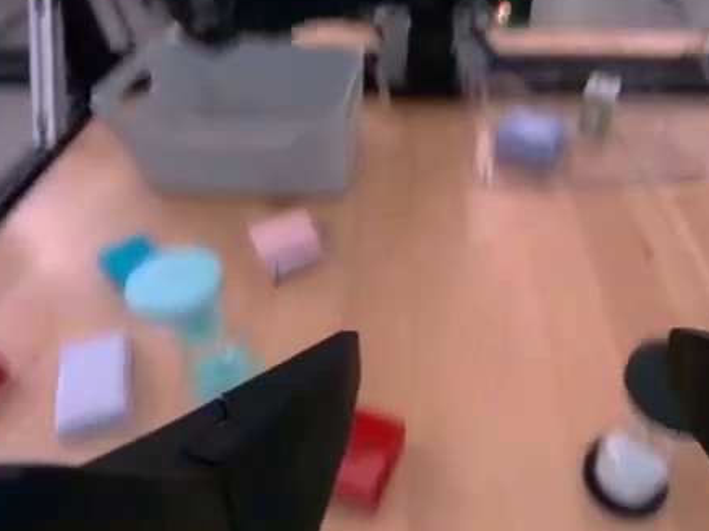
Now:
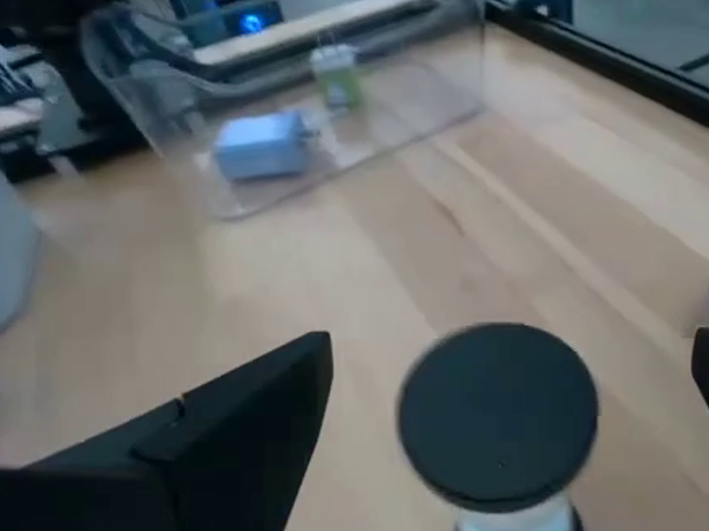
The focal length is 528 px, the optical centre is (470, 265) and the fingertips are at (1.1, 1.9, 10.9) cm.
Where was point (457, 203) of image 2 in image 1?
[656, 244]
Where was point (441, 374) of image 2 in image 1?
[645, 364]
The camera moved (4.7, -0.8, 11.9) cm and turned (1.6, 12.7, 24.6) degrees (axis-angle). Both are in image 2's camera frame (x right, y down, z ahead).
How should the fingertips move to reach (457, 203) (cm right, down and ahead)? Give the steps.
Match in image 1: (656, 244)
Lens distortion: small
Corrected for the turn = (656, 244) rotated by (-1.6, -12.7, -24.6) degrees = (514, 211)
Parallax in x = 514 - 457 = 57 px
Pixels from centre = 514 - 470 = 44 px
Depth = (focal length * move right - pixels from centre * move ahead) / parallax = (528 * 4.7 - 44 * 11.9) / 57 = (2481.6 - 523.6) / 57 = 1958 / 57 = 34.4 cm
Right of the camera = (x - centre x) * depth / focal length = (457 - 470) * 34.4 / 528 = -0.8 cm
Down from the camera = (y - centre y) * depth / focal length = (203 - 265) * 34.4 / 528 = -4.0 cm
From the fingertips = (right, down, depth) - fingertips = (-0.8, -4.0, 34.4) - (1.1, 1.9, 10.9) = (-1.9, -5.9, 23.5) cm
Between the fingers? no
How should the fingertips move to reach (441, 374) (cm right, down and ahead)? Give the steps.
Match in image 1: (645, 364)
Lens distortion: small
Corrected for the turn = (645, 364) rotated by (-1.6, -12.7, -24.6) degrees = (552, 319)
Parallax in x = 552 - 441 = 111 px
Pixels from centre = 552 - 470 = 82 px
Depth = (focal length * move right - pixels from centre * move ahead) / parallax = (528 * 4.7 - 82 * 11.9) / 111 = (2481.6 - 975.8) / 111 = 1505.8 / 111 = 13.6 cm
Right of the camera = (x - centre x) * depth / focal length = (441 - 470) * 13.6 / 528 = -0.7 cm
Down from the camera = (y - centre y) * depth / focal length = (374 - 265) * 13.6 / 528 = 2.8 cm
From the fingertips = (right, down, depth) - fingertips = (-0.7, 2.8, 13.6) - (1.1, 1.9, 10.9) = (-1.8, 0.9, 2.7) cm
Between the fingers? no
